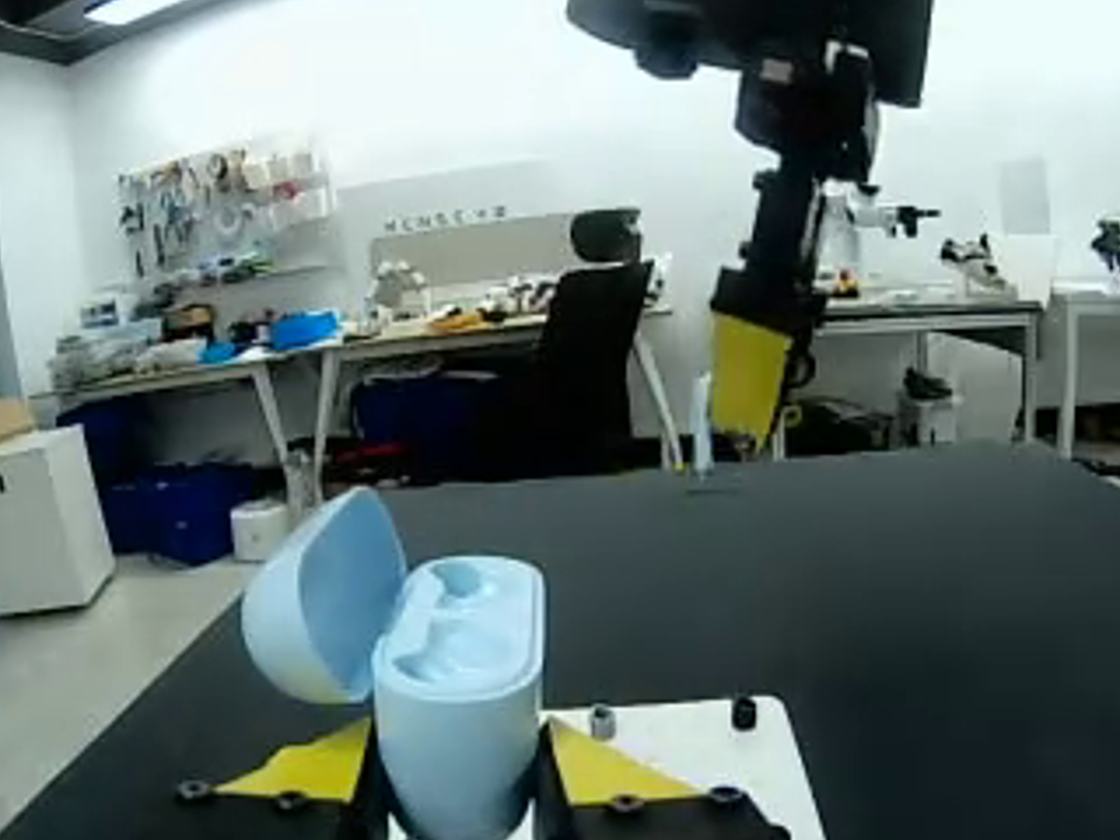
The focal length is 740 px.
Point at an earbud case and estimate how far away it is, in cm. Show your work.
Pixel: (456, 677)
Opposite edges: (307, 523), (530, 761)
Apparent span = √((530 − 307)² + (761 − 523)²) = 326 px
True span ≈ 4.7 cm
Depth = focal length × true span / apparent span = 740 × 4.7 / 326 = 10.7 cm
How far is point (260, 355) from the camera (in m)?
2.803
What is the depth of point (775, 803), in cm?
23.2
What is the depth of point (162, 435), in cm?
336.7
